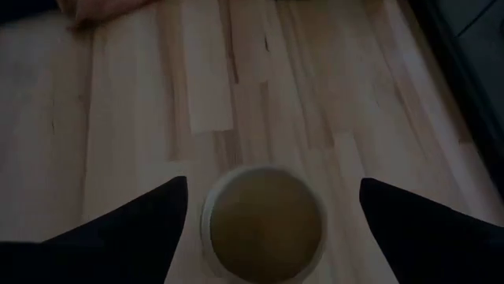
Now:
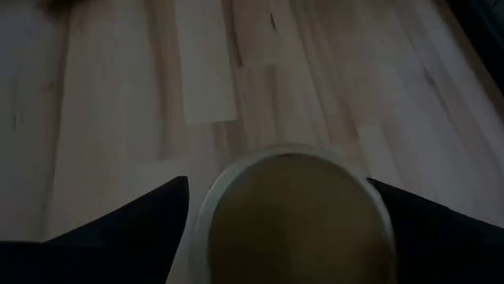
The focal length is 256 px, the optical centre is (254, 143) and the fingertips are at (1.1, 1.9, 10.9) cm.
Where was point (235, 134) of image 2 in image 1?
[231, 141]
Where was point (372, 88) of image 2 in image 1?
[348, 100]
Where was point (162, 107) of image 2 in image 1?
[171, 118]
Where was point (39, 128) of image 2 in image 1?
[72, 133]
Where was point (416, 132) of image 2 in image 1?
[383, 137]
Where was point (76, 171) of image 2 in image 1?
[103, 169]
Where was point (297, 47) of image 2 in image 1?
[286, 66]
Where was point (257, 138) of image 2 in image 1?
[249, 145]
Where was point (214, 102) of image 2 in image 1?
[215, 114]
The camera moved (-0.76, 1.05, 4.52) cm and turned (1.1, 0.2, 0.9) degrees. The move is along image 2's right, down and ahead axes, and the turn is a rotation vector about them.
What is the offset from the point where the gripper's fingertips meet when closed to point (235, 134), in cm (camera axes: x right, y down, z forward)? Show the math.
Same point in image 1: (231, 141)
Lens distortion: small
Corrected for the turn = (231, 141) rotated by (-1.1, -0.2, -0.9) degrees = (230, 146)
Disparity in y = 146 - 134 = 12 px
Pixels from centre = 146 - 143 = 3 px
Depth = (focal length · move down - pixels from centre · move ahead) / disparity = (256 · 1.05 - 3 · 4.52) / 12 = (268.8 - 13.56) / 12 = 255.24 / 12 = 21.3 cm
Right of the camera = (x - centre x) · depth / focal length = (235 - 254) · 21.3 / 256 = -1.6 cm
Down from the camera = (y - centre y) · depth / focal length = (134 - 143) · 21.3 / 256 = -0.7 cm
Offset = (right, down, depth) - fingertips = (-1.6, -0.7, 21.3) - (1.1, 1.9, 10.9) = (-2.7, -2.6, 10.4) cm
Between the fingers? no
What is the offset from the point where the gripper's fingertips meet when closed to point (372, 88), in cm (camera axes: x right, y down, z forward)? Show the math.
Same point in image 1: (348, 100)
Lens distortion: small
Corrected for the turn = (348, 100) rotated by (-1.1, -0.2, -0.9) degrees = (346, 104)
Disparity in x = 346 - 372 = -26 px
Pixels from centre = 346 - 254 = 92 px
Depth = (focal length · move right - pixels from centre · move ahead) / disparity = (256 · (-0.76) - 92 · 4.52) / (-26) = (-194.56 - 415.84) / (-26) = -610.4 / (-26) = 23.5 cm
Right of the camera ≈ 11.0 cm
Down from the camera ≈ -5.1 cm
Offset = (right, down, depth) - fingertips = (11.0, -5.1, 23.5) - (1.1, 1.9, 10.9) = (9.9, -7.0, 12.6) cm
Between the fingers? no
